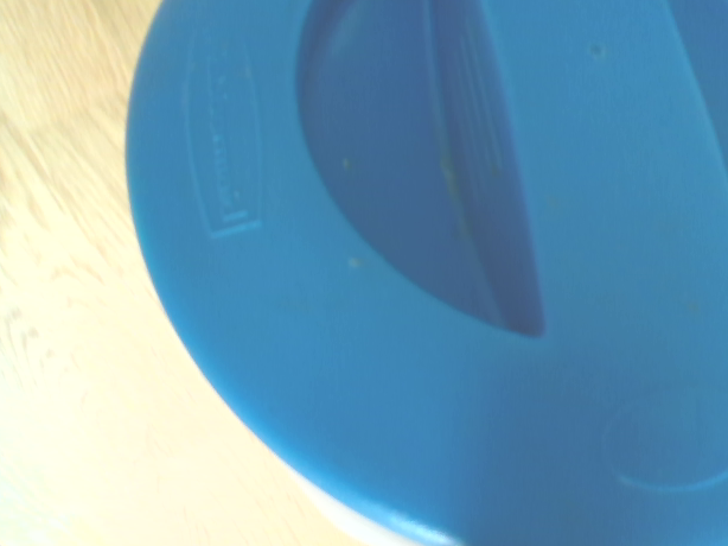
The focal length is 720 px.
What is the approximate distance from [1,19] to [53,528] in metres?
0.330

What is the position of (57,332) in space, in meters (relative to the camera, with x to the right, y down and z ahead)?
(-0.166, 0.032, 0.393)

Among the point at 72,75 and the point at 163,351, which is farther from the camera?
the point at 163,351

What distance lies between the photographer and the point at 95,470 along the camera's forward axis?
1.502 ft

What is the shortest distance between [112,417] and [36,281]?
0.105 m

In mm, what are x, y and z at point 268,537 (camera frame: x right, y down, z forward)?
(-71, 198, 544)

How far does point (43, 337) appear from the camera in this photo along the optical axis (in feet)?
1.287

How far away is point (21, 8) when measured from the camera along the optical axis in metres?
0.301

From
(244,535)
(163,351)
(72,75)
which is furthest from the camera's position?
(244,535)

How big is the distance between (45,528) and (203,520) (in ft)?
0.333

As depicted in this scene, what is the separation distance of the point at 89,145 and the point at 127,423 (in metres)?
0.183

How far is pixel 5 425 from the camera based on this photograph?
1.378 ft

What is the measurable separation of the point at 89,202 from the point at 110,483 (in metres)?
0.206

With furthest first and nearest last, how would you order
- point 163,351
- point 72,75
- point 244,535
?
point 244,535 > point 163,351 > point 72,75

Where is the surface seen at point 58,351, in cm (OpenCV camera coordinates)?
(-16.8, 4.3, 40.0)

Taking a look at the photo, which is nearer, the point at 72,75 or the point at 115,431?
the point at 72,75

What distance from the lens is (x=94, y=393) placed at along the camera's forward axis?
422mm

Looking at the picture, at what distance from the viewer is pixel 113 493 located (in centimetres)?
47.4

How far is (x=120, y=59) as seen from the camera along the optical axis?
1.057 feet

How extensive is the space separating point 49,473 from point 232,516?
0.132 m

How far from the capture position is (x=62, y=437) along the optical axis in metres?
0.435

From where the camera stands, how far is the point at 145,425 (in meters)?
0.446
